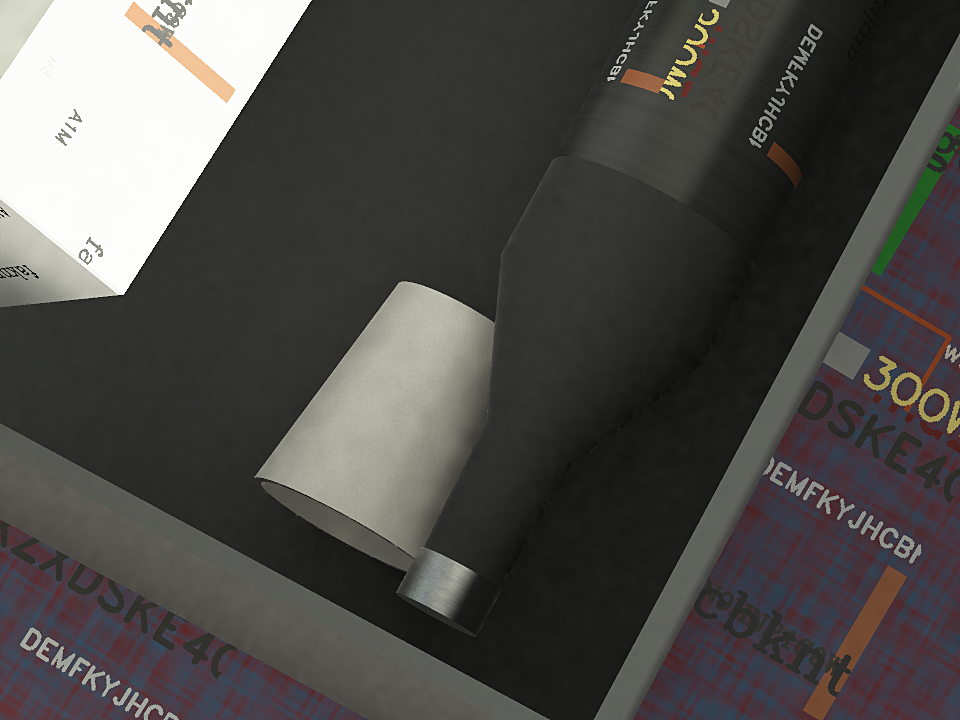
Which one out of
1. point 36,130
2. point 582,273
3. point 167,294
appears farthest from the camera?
point 167,294

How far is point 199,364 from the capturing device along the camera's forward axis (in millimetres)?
1151

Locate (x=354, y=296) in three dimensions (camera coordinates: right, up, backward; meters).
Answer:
(-0.044, 0.022, -1.156)

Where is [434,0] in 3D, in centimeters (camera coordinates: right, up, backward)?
(-1.6, 12.9, -117.9)

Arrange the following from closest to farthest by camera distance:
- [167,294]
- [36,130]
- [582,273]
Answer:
1. [36,130]
2. [582,273]
3. [167,294]

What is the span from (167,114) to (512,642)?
0.275 metres

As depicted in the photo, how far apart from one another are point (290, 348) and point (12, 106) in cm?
25.9

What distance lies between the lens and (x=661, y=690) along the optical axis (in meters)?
1.129

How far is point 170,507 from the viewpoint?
1.140 meters

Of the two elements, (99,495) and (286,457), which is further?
(286,457)

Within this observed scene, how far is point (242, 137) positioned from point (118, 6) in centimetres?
24.2

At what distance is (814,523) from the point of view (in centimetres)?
114.1

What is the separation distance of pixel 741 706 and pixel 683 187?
19.0cm

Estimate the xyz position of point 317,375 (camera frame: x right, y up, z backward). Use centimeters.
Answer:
(-5.7, -0.5, -115.0)

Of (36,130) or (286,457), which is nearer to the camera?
(36,130)

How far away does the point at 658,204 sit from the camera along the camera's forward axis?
105.3 centimetres

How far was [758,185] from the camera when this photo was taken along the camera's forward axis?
1066 millimetres

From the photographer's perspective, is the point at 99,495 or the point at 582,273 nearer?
the point at 99,495

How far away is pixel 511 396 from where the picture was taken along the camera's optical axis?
106.5cm

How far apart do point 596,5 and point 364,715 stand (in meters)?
0.268

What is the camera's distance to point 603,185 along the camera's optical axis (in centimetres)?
105.8

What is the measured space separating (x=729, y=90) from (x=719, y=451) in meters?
0.145

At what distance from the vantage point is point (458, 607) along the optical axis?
105.6 centimetres
